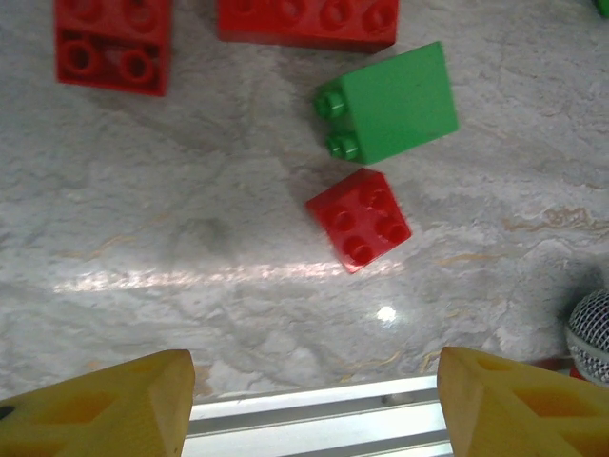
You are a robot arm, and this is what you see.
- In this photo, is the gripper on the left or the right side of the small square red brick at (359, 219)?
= left
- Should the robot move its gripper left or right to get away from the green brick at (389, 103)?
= left
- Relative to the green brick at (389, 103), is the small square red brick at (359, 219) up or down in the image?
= down
